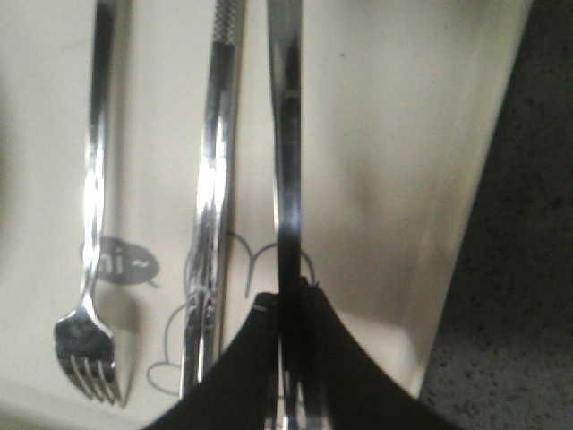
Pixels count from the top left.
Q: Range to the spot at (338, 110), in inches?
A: Approx. 5.5 inches
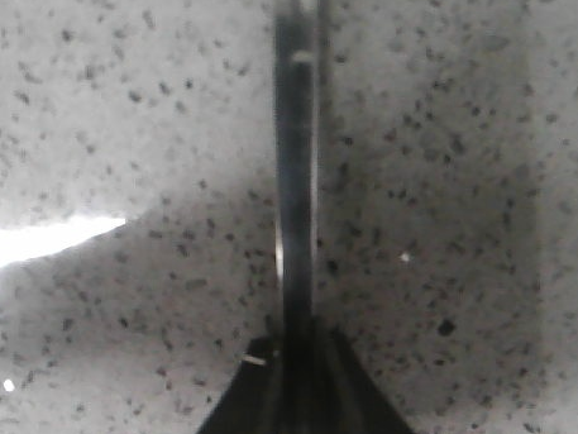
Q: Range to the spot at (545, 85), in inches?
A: Approx. 4.6 inches
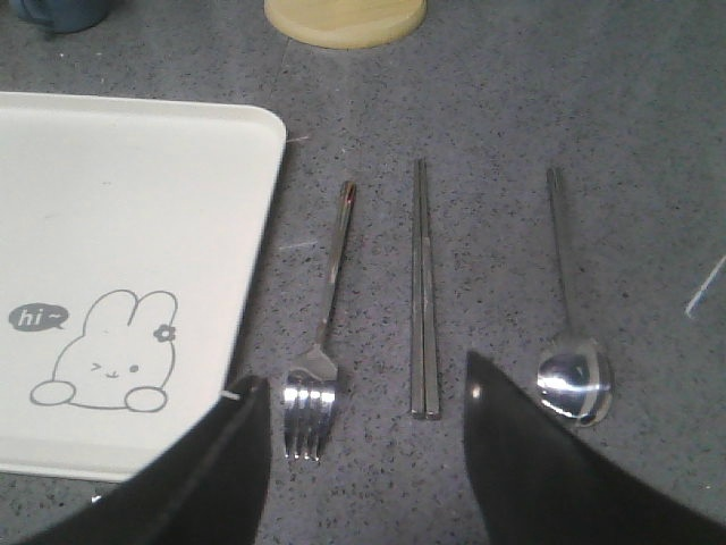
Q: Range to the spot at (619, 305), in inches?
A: Approx. 12.3 inches
